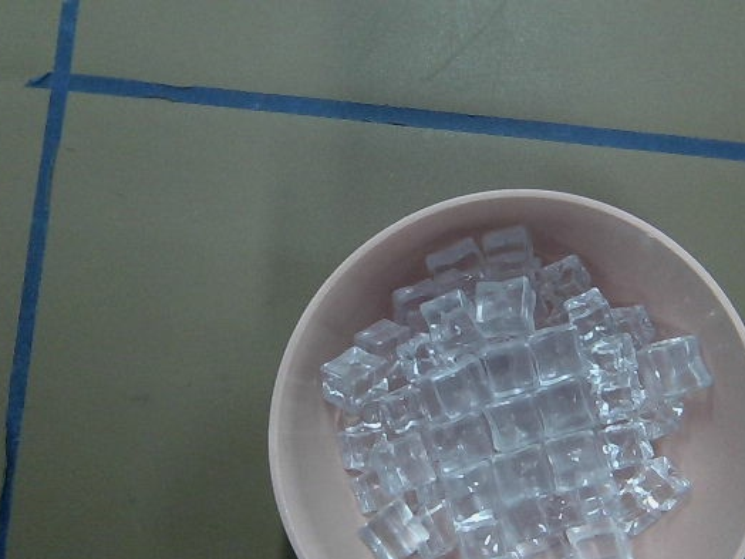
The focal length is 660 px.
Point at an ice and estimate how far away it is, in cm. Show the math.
Pixel: (393, 534)
Opposite edges: (371, 550), (414, 518)
Span in pixels = √((414 − 371)² + (550 − 518)²) = 54 px
Physical span ≈ 2.5 cm
Depth = focal length × physical span ÷ span in pixels = 660 × 2.5 ÷ 54 = 30.6 cm
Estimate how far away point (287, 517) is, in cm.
26.5
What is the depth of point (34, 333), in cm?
36.7
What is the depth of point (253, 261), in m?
0.365
